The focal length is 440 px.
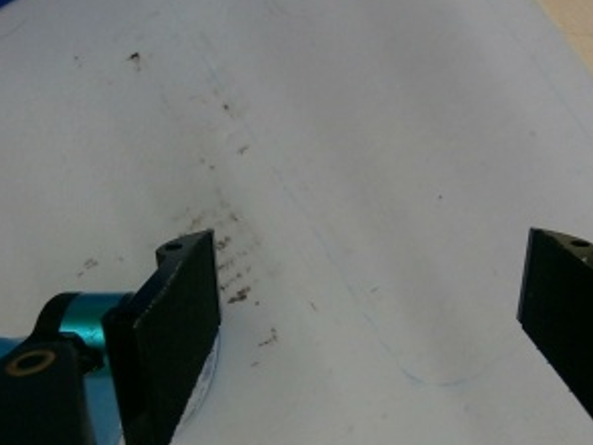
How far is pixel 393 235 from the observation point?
0.907 feet

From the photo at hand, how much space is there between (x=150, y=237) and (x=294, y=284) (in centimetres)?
10.0

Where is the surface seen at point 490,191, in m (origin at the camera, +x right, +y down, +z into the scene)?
(0.123, -0.020, 0.272)

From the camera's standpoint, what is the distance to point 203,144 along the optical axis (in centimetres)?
29.9

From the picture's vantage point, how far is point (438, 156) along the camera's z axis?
278 mm

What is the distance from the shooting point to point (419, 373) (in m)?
0.264

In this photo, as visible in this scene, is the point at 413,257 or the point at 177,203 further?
the point at 177,203

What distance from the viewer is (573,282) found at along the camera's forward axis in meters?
0.080

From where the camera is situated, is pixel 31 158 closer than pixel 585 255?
No

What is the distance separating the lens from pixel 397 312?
270 millimetres

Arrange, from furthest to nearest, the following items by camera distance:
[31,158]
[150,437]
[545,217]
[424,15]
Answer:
[31,158], [424,15], [545,217], [150,437]

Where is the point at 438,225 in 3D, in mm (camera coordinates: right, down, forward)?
(90, 2, 274)

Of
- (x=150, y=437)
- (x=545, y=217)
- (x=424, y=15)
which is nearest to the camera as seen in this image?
(x=150, y=437)

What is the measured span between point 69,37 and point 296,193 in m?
0.199

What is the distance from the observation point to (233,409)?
276 millimetres

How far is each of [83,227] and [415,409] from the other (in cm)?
24.5

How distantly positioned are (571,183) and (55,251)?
339 mm

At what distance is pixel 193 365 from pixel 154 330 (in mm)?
19

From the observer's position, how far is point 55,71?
0.320m

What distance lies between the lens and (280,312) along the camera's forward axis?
0.279 meters

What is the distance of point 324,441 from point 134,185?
20.6 cm

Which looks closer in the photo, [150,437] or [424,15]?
[150,437]

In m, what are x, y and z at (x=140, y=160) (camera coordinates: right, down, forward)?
(-0.104, -0.041, 0.303)
